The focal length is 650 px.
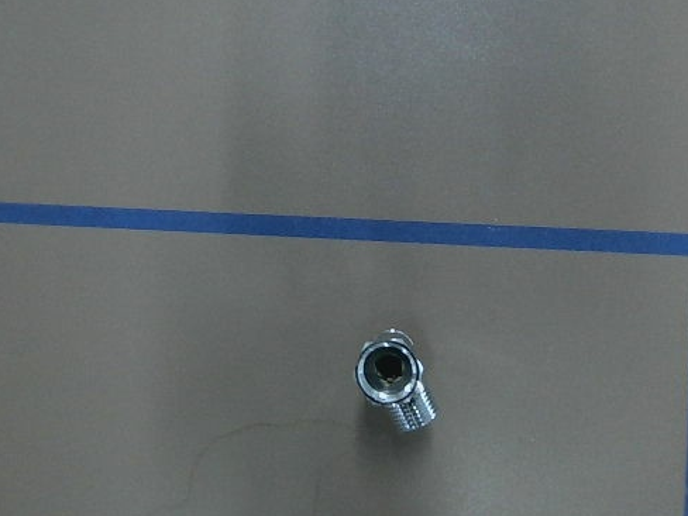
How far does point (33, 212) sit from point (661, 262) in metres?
0.299

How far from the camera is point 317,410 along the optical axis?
30.8 cm

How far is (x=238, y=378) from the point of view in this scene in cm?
31.1

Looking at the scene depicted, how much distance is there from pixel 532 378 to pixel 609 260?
64 mm

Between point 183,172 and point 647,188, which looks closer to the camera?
point 647,188

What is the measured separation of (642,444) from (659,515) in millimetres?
32

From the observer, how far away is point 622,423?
0.964 ft

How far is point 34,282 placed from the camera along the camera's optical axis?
0.321 metres

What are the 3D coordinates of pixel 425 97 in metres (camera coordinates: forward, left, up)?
(0.302, -0.038, 0.075)

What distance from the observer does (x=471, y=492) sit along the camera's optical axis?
301 mm

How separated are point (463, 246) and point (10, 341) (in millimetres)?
224

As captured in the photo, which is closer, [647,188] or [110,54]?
[647,188]

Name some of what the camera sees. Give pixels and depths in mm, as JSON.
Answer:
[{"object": "pipe", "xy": [392, 384], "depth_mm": 254}]

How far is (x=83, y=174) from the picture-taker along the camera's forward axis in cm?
31.8

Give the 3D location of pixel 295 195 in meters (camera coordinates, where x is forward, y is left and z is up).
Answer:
(0.308, 0.023, 0.030)

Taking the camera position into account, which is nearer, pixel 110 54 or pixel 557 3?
pixel 557 3

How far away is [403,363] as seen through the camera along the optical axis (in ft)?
0.827

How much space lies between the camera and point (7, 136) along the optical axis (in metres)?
0.322
